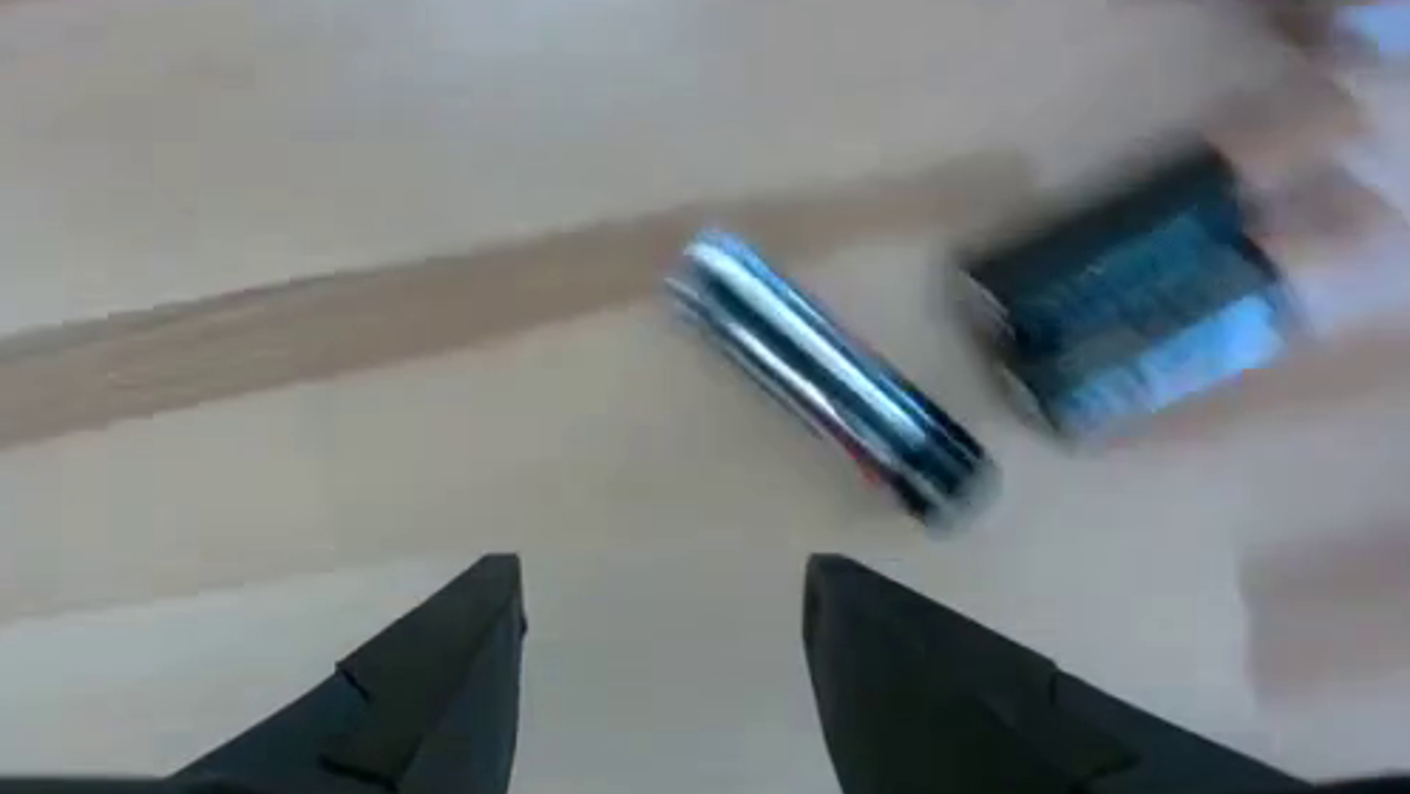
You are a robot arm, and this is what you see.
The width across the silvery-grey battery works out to 13 millimetres.
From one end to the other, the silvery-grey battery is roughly 55 millimetres.
